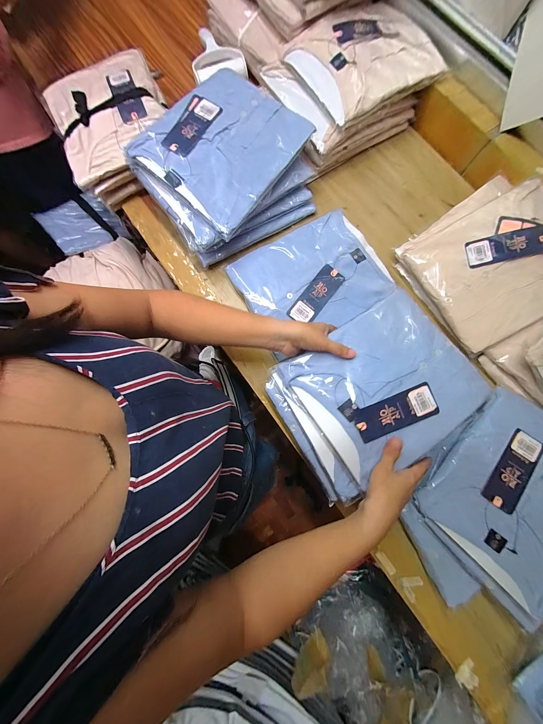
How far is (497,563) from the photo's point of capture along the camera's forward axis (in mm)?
326

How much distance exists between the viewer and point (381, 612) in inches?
25.39

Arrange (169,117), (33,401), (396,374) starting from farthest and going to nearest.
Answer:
(169,117)
(396,374)
(33,401)

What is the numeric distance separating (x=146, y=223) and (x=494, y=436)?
28.05 inches

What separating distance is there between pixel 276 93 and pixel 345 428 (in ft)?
2.050

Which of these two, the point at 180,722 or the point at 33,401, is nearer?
the point at 33,401

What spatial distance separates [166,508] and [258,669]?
745 millimetres

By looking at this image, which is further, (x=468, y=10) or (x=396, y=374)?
(x=468, y=10)

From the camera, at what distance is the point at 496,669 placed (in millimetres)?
348

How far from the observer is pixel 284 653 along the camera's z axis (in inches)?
25.13

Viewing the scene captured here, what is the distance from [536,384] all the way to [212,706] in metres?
0.898

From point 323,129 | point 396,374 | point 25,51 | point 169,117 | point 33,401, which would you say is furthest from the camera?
point 25,51

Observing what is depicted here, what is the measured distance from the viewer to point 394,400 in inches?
12.80

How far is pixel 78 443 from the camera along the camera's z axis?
171mm

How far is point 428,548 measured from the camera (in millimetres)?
352

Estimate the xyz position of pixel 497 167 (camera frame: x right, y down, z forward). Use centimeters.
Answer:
(44.1, -38.0, 46.0)

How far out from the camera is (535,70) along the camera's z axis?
400 millimetres

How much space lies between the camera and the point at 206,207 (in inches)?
15.27

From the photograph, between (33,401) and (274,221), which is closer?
(33,401)

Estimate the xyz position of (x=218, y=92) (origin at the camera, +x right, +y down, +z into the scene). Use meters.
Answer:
(-0.092, -0.470, 0.411)

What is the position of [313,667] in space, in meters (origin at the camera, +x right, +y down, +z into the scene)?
(0.095, 0.701, 0.541)

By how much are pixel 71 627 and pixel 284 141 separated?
0.594m

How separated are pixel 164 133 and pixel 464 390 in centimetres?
61.8
